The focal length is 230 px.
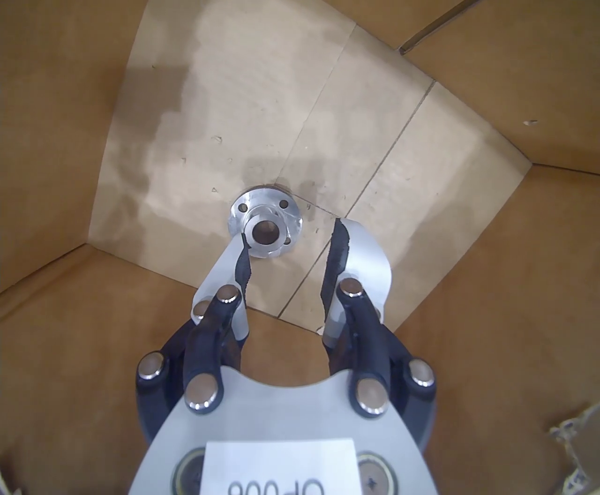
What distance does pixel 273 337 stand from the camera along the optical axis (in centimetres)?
19.2

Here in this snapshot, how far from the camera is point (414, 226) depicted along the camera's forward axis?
0.597ft

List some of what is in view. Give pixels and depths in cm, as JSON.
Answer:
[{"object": "metal flange", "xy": [266, 228], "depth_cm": 16.6}]

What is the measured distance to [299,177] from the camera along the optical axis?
0.164 meters

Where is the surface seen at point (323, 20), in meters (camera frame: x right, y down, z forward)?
(0.020, -0.135, 0.128)

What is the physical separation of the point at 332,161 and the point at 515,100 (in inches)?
4.30

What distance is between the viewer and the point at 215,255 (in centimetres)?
18.4

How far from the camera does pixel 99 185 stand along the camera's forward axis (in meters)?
0.158

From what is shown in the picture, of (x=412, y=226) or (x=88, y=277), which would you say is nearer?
(x=88, y=277)

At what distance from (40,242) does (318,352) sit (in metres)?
0.217

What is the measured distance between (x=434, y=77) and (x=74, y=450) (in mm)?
265

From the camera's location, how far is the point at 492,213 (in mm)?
179

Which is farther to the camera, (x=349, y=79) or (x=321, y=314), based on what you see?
(x=321, y=314)

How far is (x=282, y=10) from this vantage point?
0.125 m

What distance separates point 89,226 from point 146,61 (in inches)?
4.91

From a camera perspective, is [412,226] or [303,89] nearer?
[303,89]

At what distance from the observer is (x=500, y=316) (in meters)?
0.145

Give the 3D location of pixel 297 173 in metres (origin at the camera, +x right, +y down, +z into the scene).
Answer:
(0.005, -0.049, 0.163)
